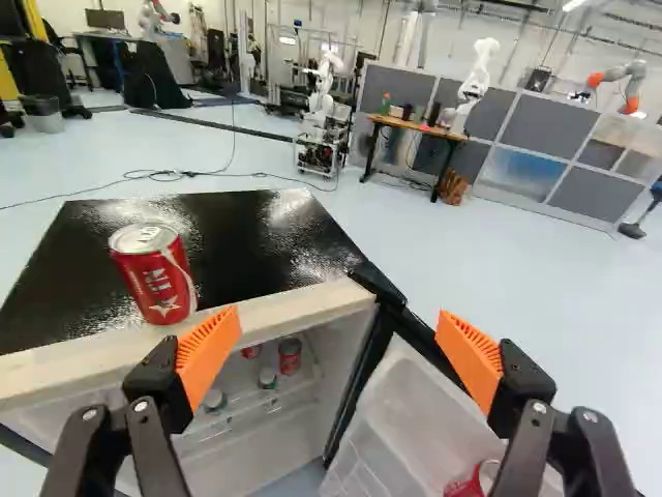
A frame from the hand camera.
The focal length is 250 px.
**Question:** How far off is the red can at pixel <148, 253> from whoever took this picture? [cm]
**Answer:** The depth is 27.3 centimetres.

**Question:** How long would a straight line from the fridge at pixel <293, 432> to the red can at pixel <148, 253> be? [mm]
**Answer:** It comes to 809 millimetres.

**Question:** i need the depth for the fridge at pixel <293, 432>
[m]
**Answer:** It's about 0.830 metres away.

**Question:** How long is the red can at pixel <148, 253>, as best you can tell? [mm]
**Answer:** It's 130 millimetres long.

